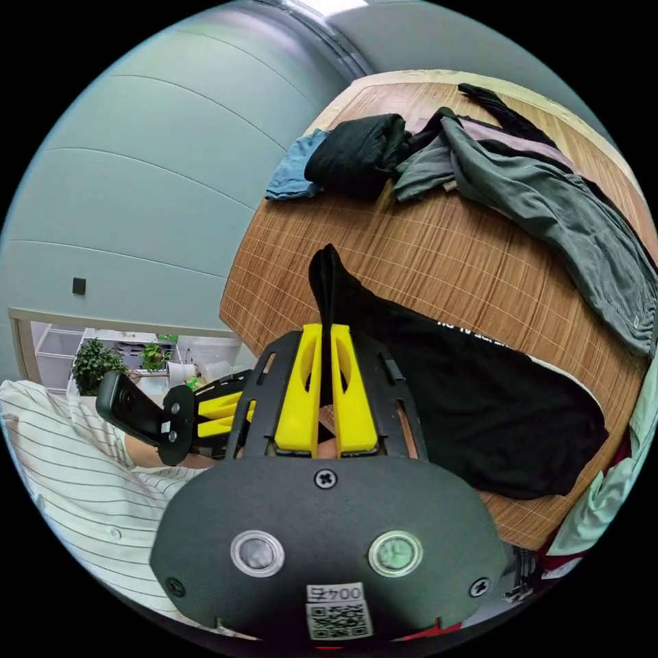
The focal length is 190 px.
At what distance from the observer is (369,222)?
1.067 ft

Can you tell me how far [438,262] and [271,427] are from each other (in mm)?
313

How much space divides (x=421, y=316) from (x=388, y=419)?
0.750 feet

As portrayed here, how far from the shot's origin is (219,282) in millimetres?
1127

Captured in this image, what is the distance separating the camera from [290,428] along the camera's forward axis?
0.209 feet

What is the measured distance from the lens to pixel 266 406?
70 millimetres

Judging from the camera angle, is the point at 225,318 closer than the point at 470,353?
No

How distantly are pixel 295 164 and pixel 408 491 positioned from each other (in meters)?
0.623

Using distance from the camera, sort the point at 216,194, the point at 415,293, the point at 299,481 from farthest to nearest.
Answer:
the point at 216,194 > the point at 415,293 > the point at 299,481

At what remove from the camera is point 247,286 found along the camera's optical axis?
510mm

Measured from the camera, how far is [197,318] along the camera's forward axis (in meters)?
1.123

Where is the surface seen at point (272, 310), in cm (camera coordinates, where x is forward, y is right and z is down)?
(44.7, -13.1, -5.6)

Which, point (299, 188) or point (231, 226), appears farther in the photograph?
point (231, 226)

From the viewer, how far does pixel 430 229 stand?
26.5 cm

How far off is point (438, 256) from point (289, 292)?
30.8cm

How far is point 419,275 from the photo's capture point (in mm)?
276

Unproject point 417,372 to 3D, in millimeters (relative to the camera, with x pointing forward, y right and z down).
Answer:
(262, 133, 56)

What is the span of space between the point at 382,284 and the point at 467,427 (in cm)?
26.2

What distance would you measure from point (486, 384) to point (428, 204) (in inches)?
12.08

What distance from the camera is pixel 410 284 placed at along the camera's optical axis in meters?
0.284

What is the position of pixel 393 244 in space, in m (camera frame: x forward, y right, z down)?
(0.300, 0.114, -0.155)

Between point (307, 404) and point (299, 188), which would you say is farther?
point (299, 188)

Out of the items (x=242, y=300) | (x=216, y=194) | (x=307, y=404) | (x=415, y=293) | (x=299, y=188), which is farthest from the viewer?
(x=216, y=194)
